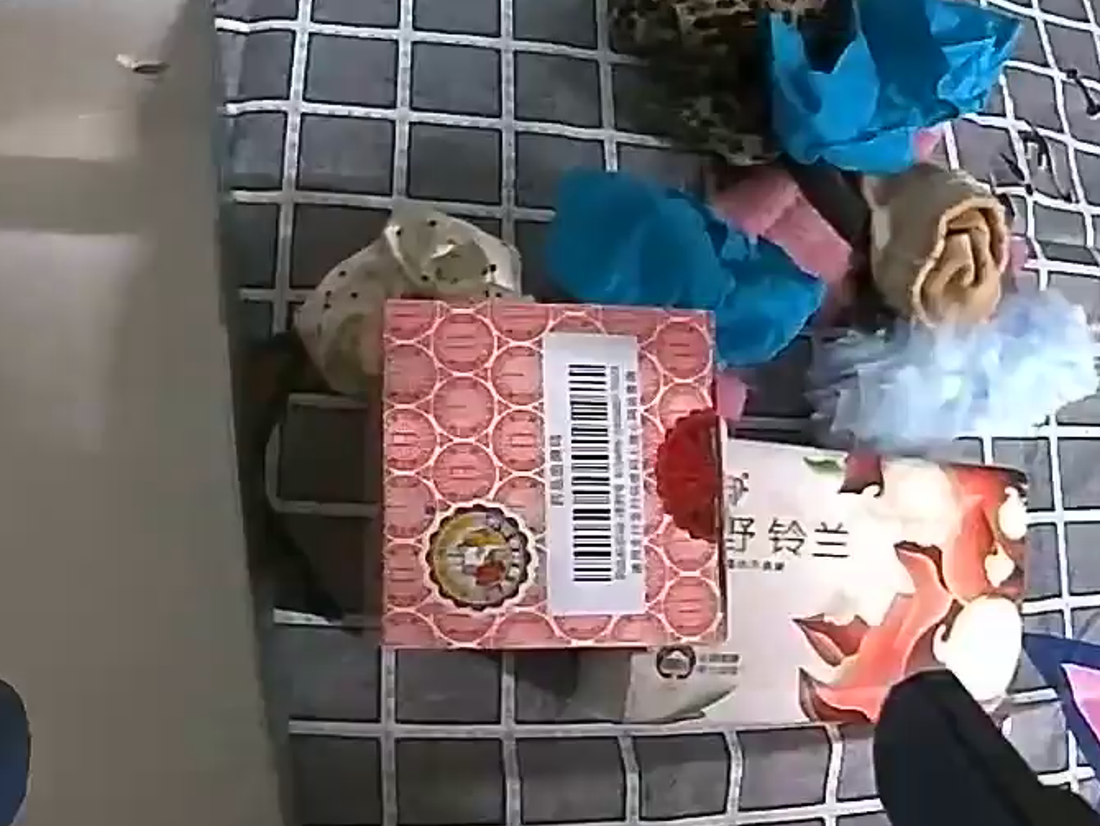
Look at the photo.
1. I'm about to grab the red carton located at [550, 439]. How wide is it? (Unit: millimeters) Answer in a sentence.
Edge to edge, the red carton located at [550, 439] spans 74 millimeters.
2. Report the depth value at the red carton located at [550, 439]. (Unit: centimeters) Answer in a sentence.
The estimated depth of the red carton located at [550, 439] from the camera is 21.5 centimeters.
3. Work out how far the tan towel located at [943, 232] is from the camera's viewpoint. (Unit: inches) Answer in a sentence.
The tan towel located at [943, 232] lies at roughly 13.1 inches from the camera.
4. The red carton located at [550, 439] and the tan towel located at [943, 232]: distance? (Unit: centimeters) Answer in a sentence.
A string stretched from the red carton located at [550, 439] to the tan towel located at [943, 232] would measure 20.8 centimeters.
